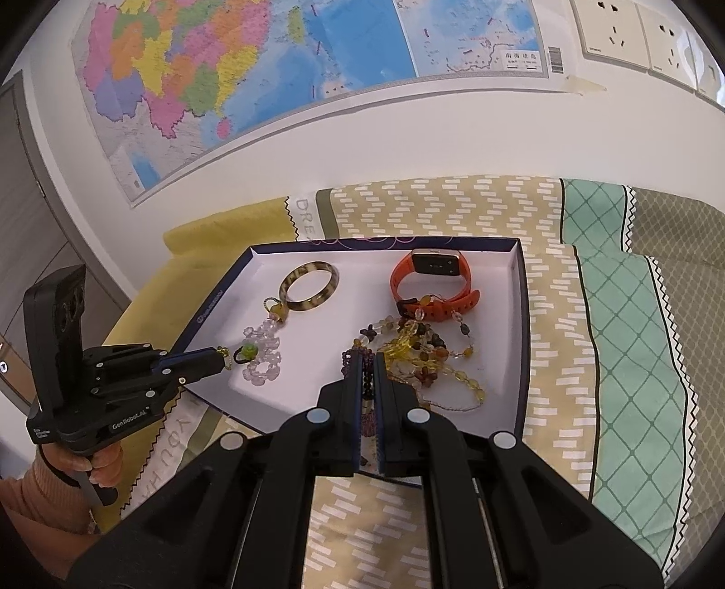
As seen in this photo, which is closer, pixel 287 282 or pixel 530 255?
pixel 530 255

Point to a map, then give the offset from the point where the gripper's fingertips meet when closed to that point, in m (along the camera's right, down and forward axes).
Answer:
(272,68), offset (-0.111, -0.301, 0.108)

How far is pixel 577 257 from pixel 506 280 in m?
0.07

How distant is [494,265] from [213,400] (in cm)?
27.2

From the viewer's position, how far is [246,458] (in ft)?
0.20

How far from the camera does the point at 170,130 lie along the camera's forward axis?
0.34 metres

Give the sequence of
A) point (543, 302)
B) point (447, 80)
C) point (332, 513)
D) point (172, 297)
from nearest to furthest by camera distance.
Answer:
point (332, 513) → point (543, 302) → point (447, 80) → point (172, 297)

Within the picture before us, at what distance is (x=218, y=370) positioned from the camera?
0.629 feet

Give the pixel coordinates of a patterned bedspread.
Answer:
(611,344)

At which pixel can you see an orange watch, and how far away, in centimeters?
(437, 262), 22.5 centimeters

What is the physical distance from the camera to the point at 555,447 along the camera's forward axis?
0.376 ft

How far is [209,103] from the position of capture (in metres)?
0.29

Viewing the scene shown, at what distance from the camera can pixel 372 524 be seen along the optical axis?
0.386ft

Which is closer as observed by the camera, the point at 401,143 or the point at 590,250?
the point at 590,250

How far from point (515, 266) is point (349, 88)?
0.25 m

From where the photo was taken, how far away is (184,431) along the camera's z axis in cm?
19.2

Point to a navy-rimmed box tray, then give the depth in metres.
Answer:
(521, 326), 0.163 metres

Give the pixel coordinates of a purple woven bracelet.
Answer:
(347, 358)

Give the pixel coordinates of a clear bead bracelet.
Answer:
(262, 358)

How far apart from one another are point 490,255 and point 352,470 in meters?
0.20

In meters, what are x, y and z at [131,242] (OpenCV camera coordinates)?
(-0.826, -0.174, 0.716)

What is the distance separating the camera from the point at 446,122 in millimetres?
241

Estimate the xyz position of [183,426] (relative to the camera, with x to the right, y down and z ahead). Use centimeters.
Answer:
(-17.0, 12.6, 19.8)
